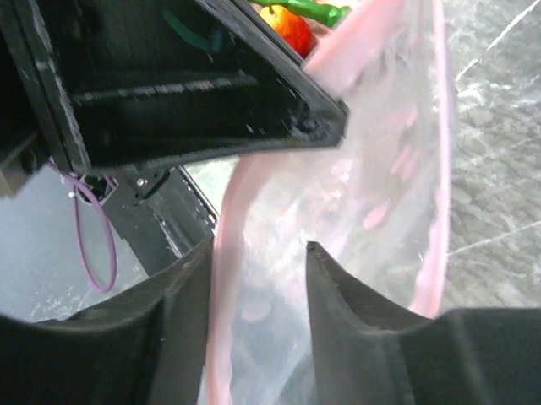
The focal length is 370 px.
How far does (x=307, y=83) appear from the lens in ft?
0.37

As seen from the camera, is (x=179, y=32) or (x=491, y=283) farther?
(x=491, y=283)

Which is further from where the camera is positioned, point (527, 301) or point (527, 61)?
point (527, 61)

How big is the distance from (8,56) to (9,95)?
0.41 inches

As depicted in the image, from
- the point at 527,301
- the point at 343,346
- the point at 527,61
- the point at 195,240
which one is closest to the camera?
the point at 343,346

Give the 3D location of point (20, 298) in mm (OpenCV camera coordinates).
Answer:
(-388, 149, 569)

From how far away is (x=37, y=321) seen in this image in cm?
54.3

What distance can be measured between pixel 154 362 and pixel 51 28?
84mm

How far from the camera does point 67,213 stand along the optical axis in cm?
55.5

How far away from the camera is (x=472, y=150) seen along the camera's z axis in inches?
13.84

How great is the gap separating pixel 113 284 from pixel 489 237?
45.3 centimetres

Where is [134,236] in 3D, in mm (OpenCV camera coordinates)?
(-183, 46, 496)

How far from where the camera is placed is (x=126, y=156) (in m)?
0.12

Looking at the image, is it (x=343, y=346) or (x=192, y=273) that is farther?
(x=192, y=273)

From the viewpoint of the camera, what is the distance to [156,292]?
8.9cm

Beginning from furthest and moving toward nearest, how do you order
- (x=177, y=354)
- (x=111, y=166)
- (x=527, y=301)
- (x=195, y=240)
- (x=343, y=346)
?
(x=195, y=240), (x=527, y=301), (x=111, y=166), (x=177, y=354), (x=343, y=346)

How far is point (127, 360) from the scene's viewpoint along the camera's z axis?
0.199 ft

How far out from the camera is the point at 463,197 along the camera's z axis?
0.35 meters

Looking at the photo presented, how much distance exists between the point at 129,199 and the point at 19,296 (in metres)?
0.26

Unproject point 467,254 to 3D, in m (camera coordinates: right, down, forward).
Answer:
(0.185, 0.049, 0.340)

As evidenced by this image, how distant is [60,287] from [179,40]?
1.798ft

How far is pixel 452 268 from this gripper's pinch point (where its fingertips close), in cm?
26.5

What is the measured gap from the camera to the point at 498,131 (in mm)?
345

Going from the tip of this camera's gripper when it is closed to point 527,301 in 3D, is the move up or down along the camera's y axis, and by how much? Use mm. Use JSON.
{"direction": "down", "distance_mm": 69}

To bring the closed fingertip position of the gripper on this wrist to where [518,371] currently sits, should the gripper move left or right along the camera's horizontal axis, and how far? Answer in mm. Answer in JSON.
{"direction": "right", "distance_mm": 24}

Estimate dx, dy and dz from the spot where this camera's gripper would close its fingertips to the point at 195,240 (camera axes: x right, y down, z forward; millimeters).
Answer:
(-89, 29, 310)

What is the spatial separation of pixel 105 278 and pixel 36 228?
171 mm
